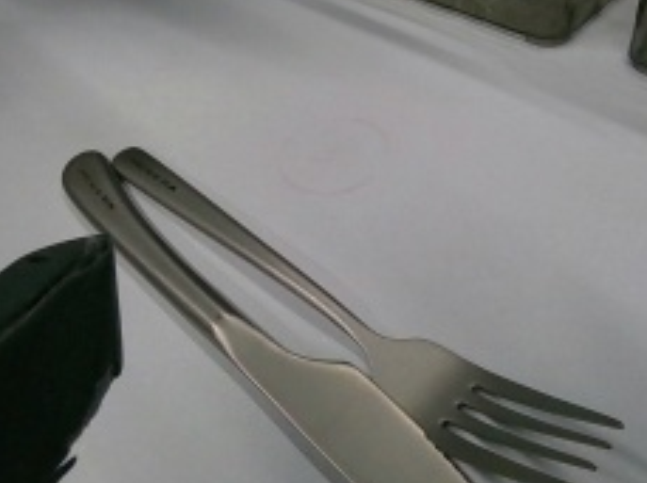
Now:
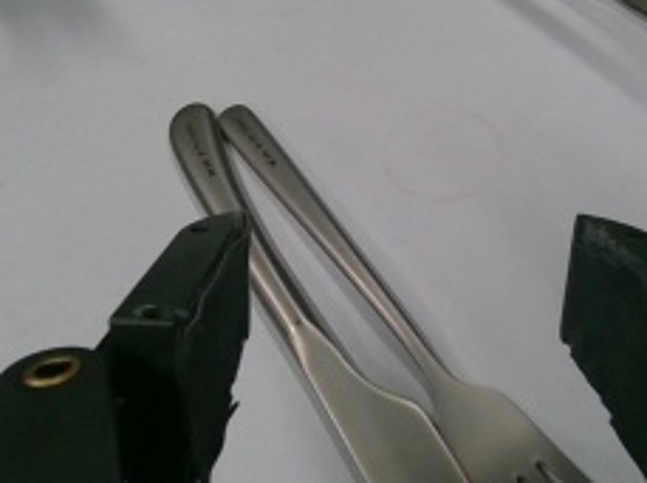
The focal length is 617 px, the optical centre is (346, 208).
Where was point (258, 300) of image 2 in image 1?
[172, 307]
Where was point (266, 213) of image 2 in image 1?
[171, 232]
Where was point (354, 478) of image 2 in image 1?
[301, 449]
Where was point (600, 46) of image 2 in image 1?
[455, 52]
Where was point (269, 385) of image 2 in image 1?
[199, 387]
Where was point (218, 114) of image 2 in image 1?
[112, 158]
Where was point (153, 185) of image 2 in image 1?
[51, 231]
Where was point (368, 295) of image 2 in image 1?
[286, 282]
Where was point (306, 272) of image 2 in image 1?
[221, 276]
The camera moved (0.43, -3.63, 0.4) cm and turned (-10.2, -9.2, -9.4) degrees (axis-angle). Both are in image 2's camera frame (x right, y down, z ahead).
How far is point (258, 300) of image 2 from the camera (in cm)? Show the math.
Match in image 1: (172, 307)
Lens distortion: small
With the camera's turn undone = (172, 307) rotated by (10.2, 9.2, 9.4) degrees = (272, 175)
Parallax in y = 175 - 300 = -125 px
Pixels from centre = 175 - 208 = -33 px
Depth = (focal length * move down - pixels from centre * move ahead) / parallax = (617 * (-3.63) - (-33) * 0.4) / (-125) = (-2239.71 - (-13.2)) / (-125) = -2226.51 / (-125) = 17.8 cm
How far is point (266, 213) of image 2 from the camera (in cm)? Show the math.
Match in image 1: (171, 232)
Lens distortion: small
With the camera's turn undone = (171, 232) rotated by (10.2, 9.2, 9.4) degrees = (280, 102)
Parallax in y = 102 - 213 = -111 px
Pixels from centre = 102 - 208 = -106 px
Depth = (focal length * move down - pixels from centre * move ahead) / parallax = (617 * (-3.63) - (-106) * 0.4) / (-111) = (-2239.71 - (-42.4)) / (-111) = -2197.31 / (-111) = 19.8 cm
